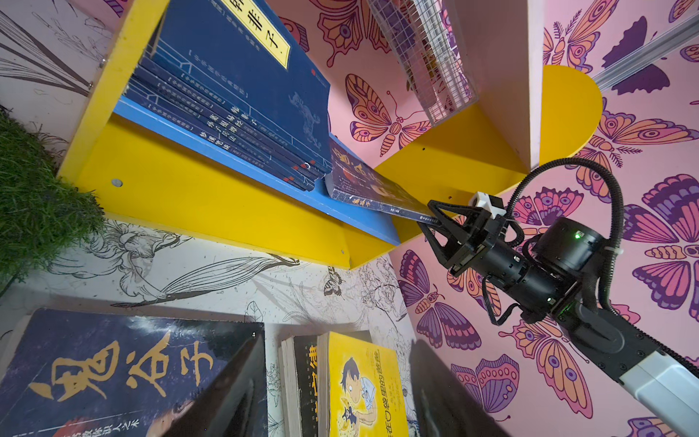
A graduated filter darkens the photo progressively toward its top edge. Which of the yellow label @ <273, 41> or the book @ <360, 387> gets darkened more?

the yellow label

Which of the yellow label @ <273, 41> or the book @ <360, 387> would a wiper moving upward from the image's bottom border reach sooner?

the book

